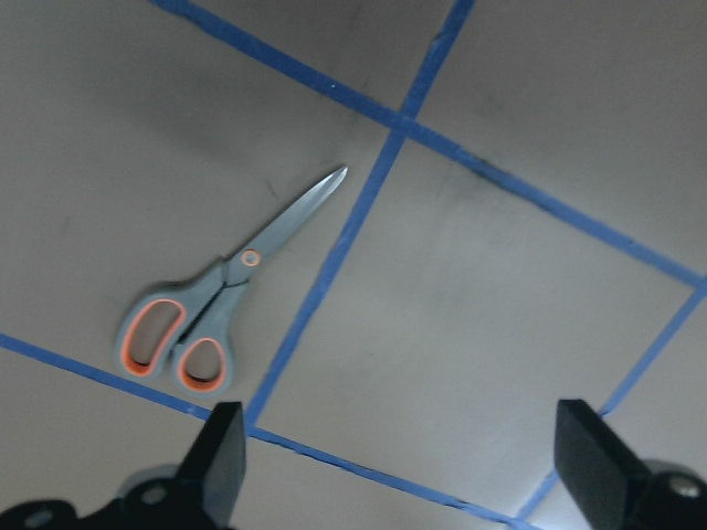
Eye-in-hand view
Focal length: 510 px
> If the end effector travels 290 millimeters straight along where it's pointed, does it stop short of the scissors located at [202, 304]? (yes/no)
no
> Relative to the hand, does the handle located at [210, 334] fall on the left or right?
Easy: left.
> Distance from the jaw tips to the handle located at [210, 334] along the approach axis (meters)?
Looks like 0.16 meters.
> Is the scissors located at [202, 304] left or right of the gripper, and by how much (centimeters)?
Roughly 11 centimeters to the left.
